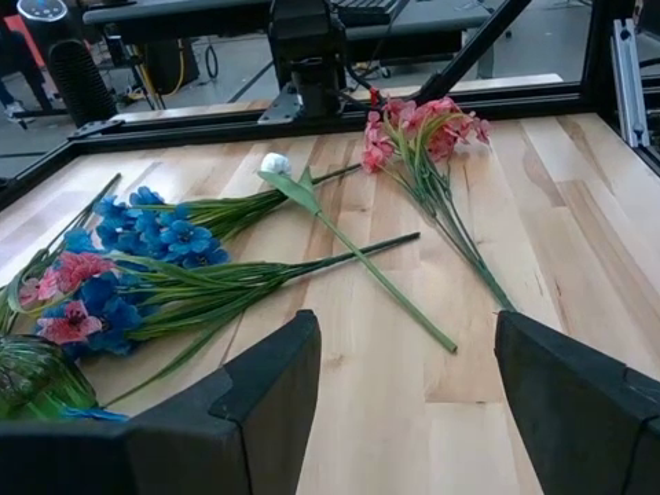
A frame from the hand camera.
Using top-left origin pixel coordinates, which of the white flower @ (275, 162) or the green vase @ (10, 378) has the maximum vertical coordinate? The green vase
If the green vase @ (10, 378) gets picked up only if it is not closer to the camera than the white flower @ (275, 162), does the green vase @ (10, 378) get picked up? No
If the camera panned left, would the green vase @ (10, 378)'s distance from the centre of the view grow? No
If a horizontal line sweeps down the photo from its top edge, which would it touch first, the white flower @ (275, 162) or the stem @ (413, 310)? The white flower
Suppose a cable pulls the white flower @ (275, 162) and the green vase @ (10, 378) toward the lens at the same speed. Does the white flower @ (275, 162) arrive first? No
For an observer opposite the camera and looking at it, does the green vase @ (10, 378) appear to the left of the white flower @ (275, 162)? No
